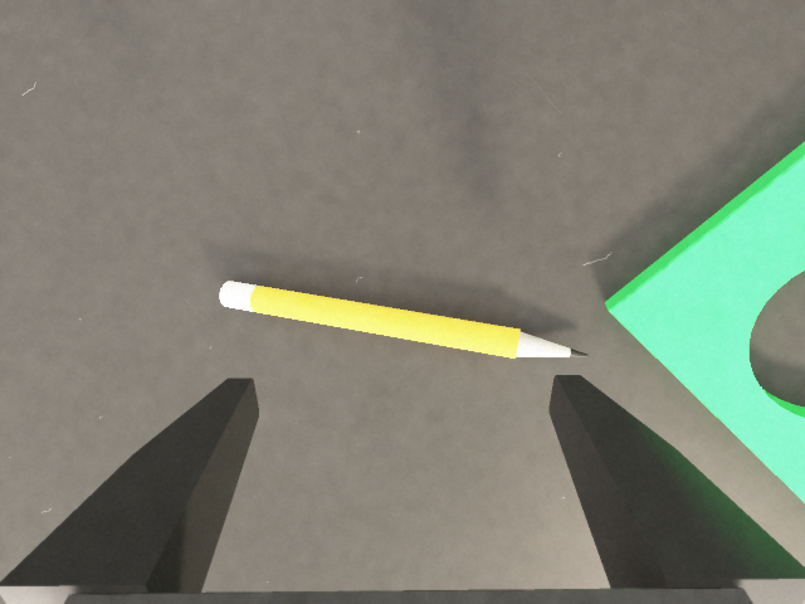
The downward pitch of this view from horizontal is 67°.
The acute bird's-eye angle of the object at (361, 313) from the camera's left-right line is 5°.
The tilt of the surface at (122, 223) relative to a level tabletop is 0°.
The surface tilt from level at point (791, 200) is 0°.
